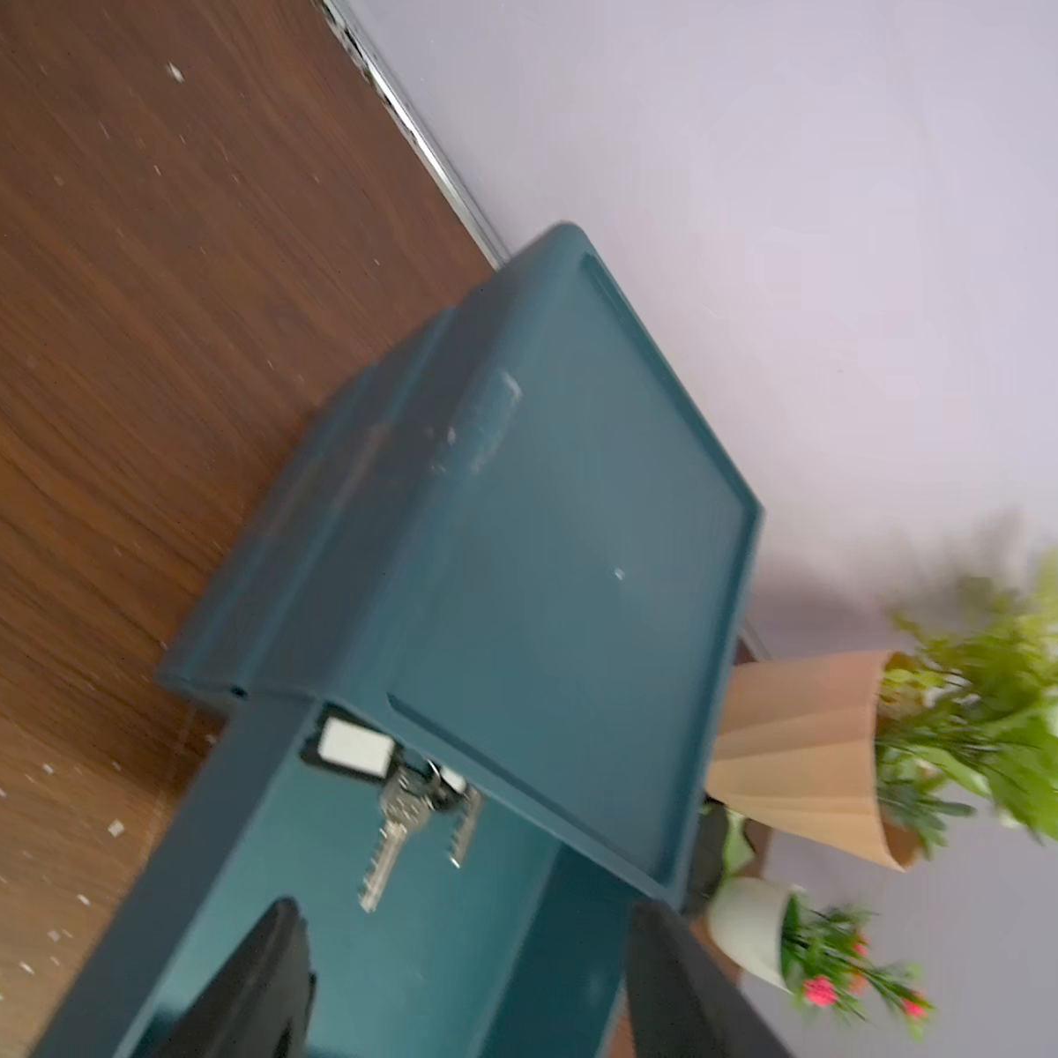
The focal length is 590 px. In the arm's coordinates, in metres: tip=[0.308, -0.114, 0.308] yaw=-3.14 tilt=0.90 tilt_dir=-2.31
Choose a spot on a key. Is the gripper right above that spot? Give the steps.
Key: pixel (406, 799)
Where the gripper would land: (249, 810)
Error right in the image: about 0.085 m
Error up in the image: about -0.015 m
Image right, in the arm's axes = (cos(yaw), sin(yaw)) = (cos(-3.14), sin(-3.14)) = (-1.000, -0.002)
Image up, in the arm's axes = (-sin(yaw), cos(yaw)) = (0.002, -1.000)
Move = error right * image right + error up * image up = 0.085 * (-1.000, -0.002) + (-0.015) * (0.002, -1.000) = (-0.085, 0.015) m
Target = tip + move = (0.308, -0.114) + (-0.085, 0.015) = (0.223, -0.099) m
Distance to move = sqrt((-0.085)^2 + 0.015^2) = 0.086 m
Lined up (within 0.02 m)? 0.086 >= 0.02, so no
